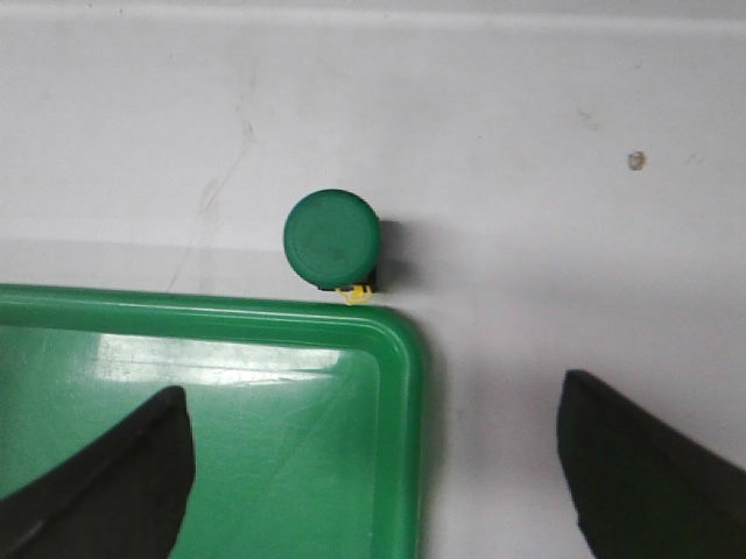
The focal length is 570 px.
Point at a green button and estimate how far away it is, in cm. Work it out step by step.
Pixel: (332, 232)
Edge pixels: (332, 190), (332, 288)
Span in pixels = 288 - 190 = 98 px
Real span ≈ 3.8 cm
Distance from the camera = focal length · real span / span in pixels = 570 · 3.8 / 98 = 22.1 cm
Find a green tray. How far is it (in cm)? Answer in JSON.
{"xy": [304, 390], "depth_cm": 29.2}
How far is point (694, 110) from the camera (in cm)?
29.6
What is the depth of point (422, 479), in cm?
28.4
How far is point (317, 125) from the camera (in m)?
0.31
